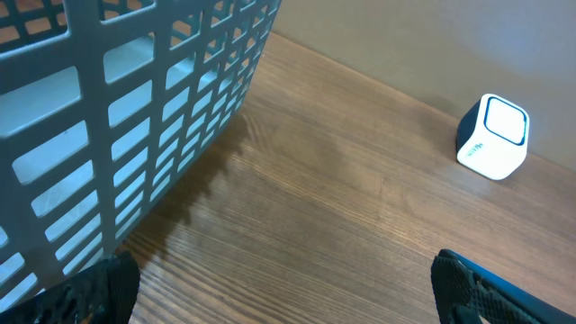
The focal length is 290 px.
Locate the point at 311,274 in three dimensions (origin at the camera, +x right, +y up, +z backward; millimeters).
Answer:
(22, -108, -282)

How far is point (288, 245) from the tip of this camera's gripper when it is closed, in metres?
0.206

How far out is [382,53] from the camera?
1.912 feet

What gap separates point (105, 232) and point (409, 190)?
367 mm

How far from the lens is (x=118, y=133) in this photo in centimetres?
12.8

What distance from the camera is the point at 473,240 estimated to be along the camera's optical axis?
38.1 cm

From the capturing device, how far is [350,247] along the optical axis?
31.7 centimetres

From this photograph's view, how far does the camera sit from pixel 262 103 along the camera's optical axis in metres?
0.439

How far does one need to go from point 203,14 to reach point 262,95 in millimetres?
311

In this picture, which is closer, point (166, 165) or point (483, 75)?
point (166, 165)

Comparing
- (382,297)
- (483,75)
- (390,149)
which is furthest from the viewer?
(483,75)

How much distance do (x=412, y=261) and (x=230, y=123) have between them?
27.8cm

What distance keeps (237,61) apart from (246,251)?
17.1cm

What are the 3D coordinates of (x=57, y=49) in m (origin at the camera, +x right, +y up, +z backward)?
(-0.063, 0.031, -0.078)

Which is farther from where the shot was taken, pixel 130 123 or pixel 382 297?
pixel 382 297

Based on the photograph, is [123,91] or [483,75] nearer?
[123,91]

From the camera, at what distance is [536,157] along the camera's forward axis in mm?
603

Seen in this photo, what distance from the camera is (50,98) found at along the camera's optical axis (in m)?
0.302

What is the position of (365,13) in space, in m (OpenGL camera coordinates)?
(0.144, 0.282, -0.547)

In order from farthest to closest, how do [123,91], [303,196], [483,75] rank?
1. [483,75]
2. [303,196]
3. [123,91]

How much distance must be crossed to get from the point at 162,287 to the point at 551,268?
1.588 ft

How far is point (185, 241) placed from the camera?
0.266 metres

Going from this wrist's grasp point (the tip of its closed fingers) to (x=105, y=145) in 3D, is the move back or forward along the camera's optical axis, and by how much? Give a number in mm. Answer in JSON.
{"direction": "forward", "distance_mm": 28}

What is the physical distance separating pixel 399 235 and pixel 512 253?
177 mm

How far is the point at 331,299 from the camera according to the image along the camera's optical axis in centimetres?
27.1

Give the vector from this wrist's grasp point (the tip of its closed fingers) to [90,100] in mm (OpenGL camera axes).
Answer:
(-68, 55, -5)

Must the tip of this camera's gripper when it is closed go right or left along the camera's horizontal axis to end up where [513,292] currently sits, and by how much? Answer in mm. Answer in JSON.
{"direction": "right", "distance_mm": 52}
